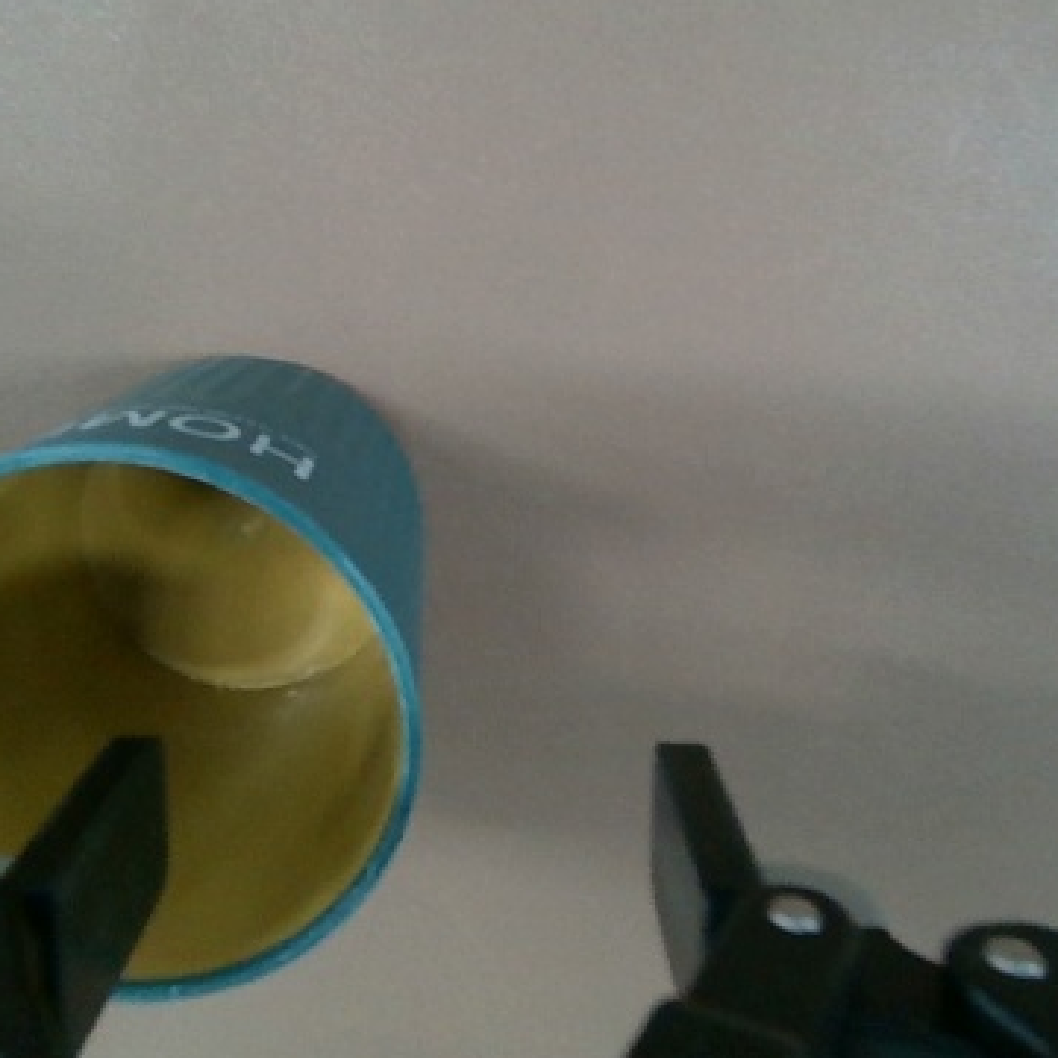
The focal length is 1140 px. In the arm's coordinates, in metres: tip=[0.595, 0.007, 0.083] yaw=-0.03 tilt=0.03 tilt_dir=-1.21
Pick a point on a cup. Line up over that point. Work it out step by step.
Cup: pixel (186, 571)
Spot straight below the gripper: (417, 791)
Gap right in the picture ≈ -0.053 m
Gap up in the picture ≈ 0.006 m
Picture right, in the arm's axes = (cos(yaw), sin(yaw)) = (cos(-0.03), sin(-0.03)) = (1.000, -0.030)
Picture up, in the arm's axes = (-sin(yaw), cos(yaw)) = (0.030, 1.000)
Move = gap right × picture right + gap up × picture up = -0.053 × (1.000, -0.030) + 0.006 × (0.030, 1.000) = (-0.053, 0.008) m
Goal = tip + move = (0.595, 0.007) + (-0.053, 0.008) = (0.542, 0.015) m
Length of the move = √((-0.053)² + 0.008²) = 0.054 m
Lined up to begin with (within 0.02 m)? 0.054 ≥ 0.02, so no
